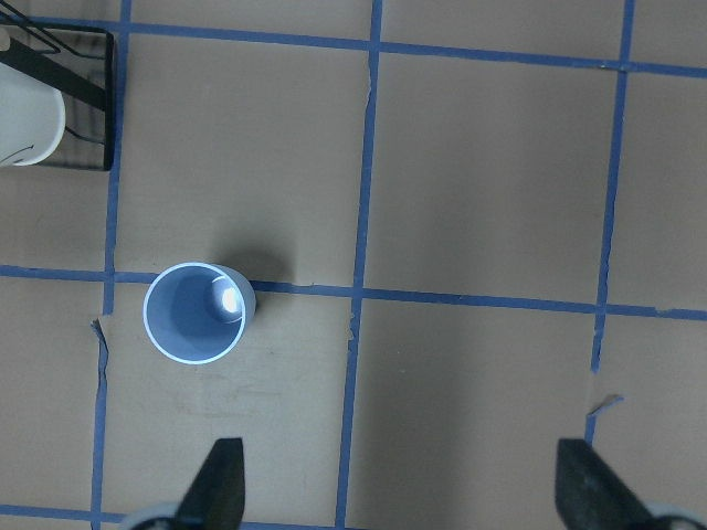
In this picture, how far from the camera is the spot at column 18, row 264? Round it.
around 19 in

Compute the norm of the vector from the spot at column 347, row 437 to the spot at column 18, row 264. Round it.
around 14 in

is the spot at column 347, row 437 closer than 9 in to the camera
no

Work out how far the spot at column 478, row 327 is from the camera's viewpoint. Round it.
around 20 in

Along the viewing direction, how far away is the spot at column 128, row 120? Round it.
around 19 in

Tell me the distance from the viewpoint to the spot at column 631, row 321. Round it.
around 20 in

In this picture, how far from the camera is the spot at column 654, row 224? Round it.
around 20 in

